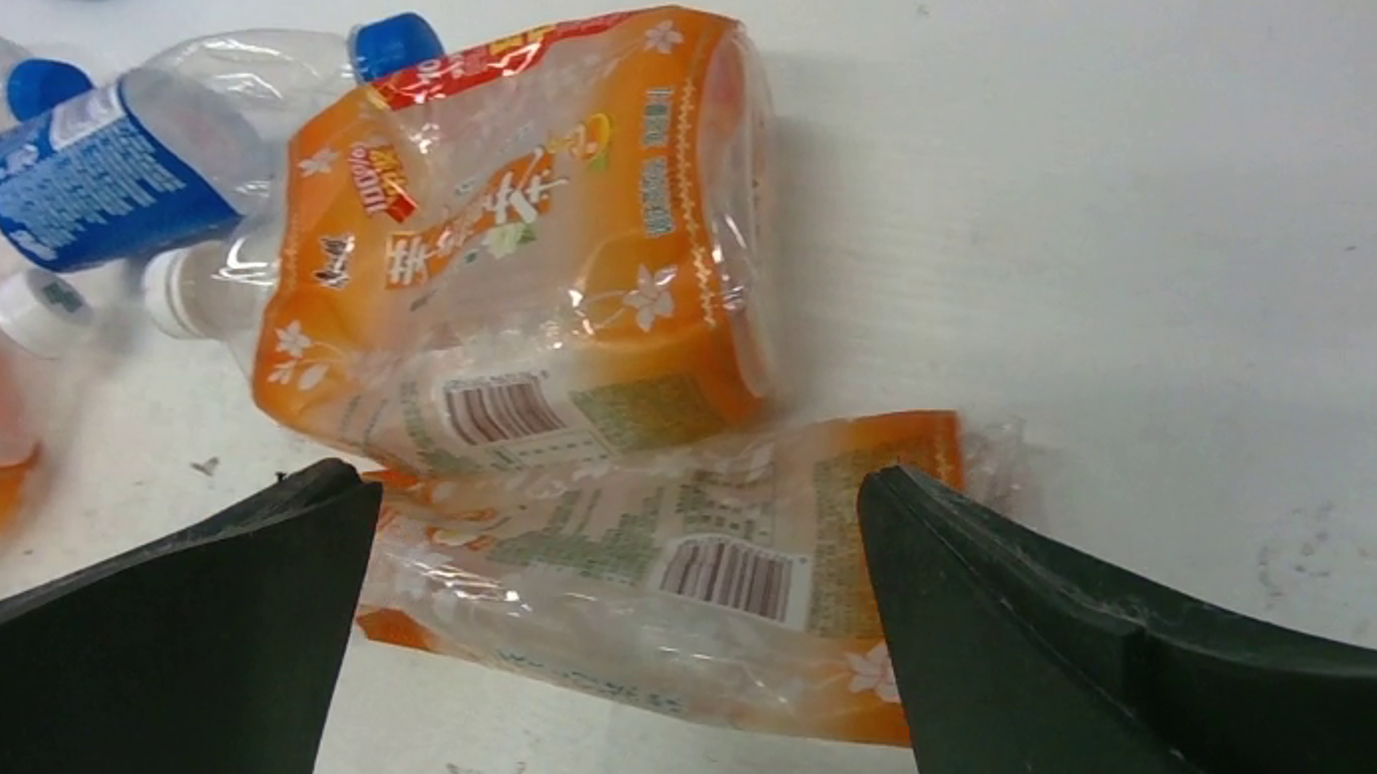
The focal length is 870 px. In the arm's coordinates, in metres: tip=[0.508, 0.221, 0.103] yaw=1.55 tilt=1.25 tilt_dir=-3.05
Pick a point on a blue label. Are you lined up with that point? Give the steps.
Blue label: at (96, 197)
Spot straight below the gripper: (687, 528)
Error right in the image ~ -0.204 m
Error up in the image ~ 0.123 m
Image right, in the arm's axes = (cos(yaw), sin(yaw)) = (cos(1.55), sin(1.55)) = (0.021, 1.000)
Image up, in the arm's axes = (-sin(yaw), cos(yaw)) = (-1.000, 0.021)
Move = error right * image right + error up * image up = -0.204 * (0.021, 1.000) + 0.123 * (-1.000, 0.021) = (-0.127, -0.201) m
Target = tip + move = (0.508, 0.221) + (-0.127, -0.201) = (0.381, 0.020) m
Length of the move = sqrt((-0.127)**2 + (-0.201)**2) = 0.238 m
Lined up (within 0.02 m)? 0.238 >= 0.02, so no
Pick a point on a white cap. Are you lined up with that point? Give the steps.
White cap: at (38, 307)
Spot straight below the gripper: (687, 528)
Error right in the image ~ -0.232 m
Error up in the image ~ 0.091 m
Image right, in the arm's axes = (cos(yaw), sin(yaw)) = (cos(1.55), sin(1.55)) = (0.021, 1.000)
Image up, in the arm's axes = (-sin(yaw), cos(yaw)) = (-1.000, 0.021)
Move = error right * image right + error up * image up = -0.232 * (0.021, 1.000) + 0.091 * (-1.000, 0.021) = (-0.096, -0.230) m
Target = tip + move = (0.508, 0.221) + (-0.096, -0.230) = (0.412, -0.009) m
Length of the move = sqrt((-0.096)**2 + (-0.230)**2) = 0.249 m
Lined up (within 0.02 m)? 0.249 >= 0.02, so no
